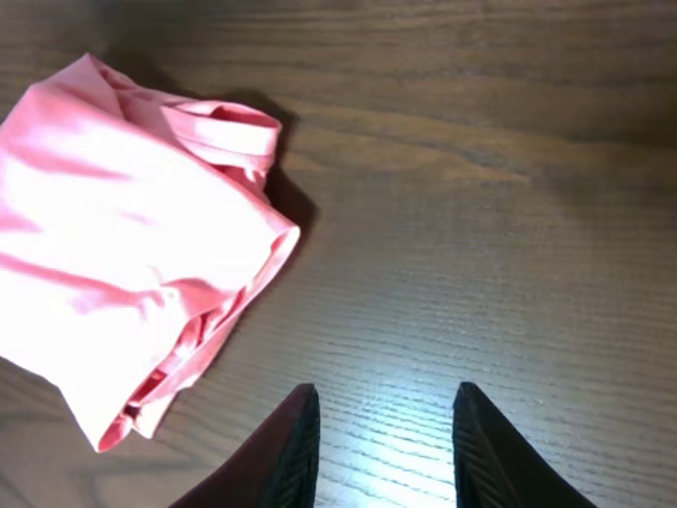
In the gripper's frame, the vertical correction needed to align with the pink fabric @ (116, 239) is 1.0 in down.
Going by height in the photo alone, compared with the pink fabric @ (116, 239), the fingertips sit lower.
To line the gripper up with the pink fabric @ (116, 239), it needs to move 5.9 in left.
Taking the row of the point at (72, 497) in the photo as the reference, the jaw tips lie above it.
